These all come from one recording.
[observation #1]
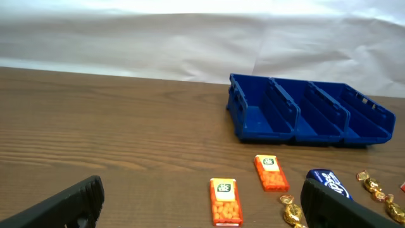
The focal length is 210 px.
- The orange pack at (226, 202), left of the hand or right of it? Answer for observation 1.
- Right.
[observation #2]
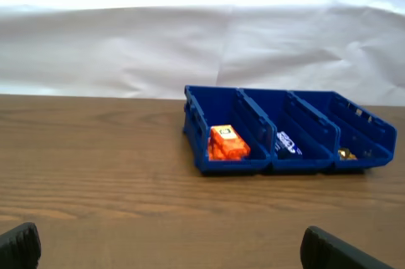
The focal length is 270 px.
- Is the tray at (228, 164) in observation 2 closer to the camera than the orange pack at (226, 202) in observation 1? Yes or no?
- No.
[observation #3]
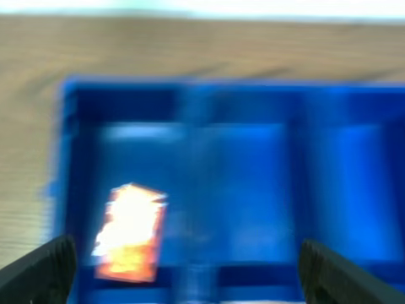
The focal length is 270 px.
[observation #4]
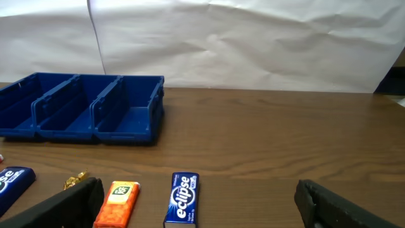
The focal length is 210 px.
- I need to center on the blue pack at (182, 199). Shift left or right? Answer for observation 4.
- Left.
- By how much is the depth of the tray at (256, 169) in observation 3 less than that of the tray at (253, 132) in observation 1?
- 94mm.
